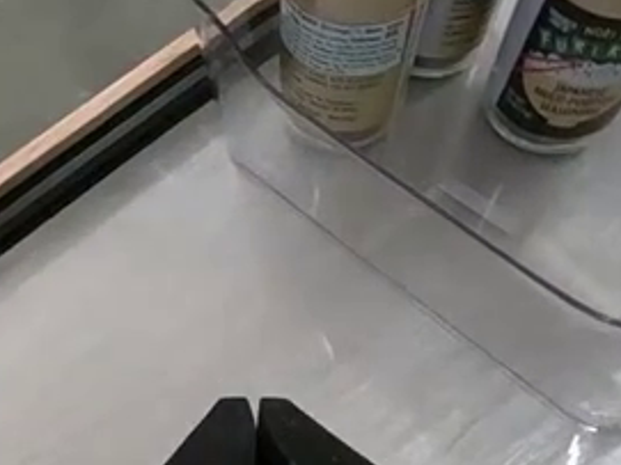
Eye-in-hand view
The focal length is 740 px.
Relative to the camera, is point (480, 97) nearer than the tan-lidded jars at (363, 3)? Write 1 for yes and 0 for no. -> 0
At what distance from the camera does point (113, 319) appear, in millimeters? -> 327 mm.
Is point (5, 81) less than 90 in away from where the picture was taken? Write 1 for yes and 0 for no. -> 1
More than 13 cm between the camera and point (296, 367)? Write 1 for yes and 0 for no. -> 1
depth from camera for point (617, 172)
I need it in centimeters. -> 37 cm.
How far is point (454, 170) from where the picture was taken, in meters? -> 0.37 m.
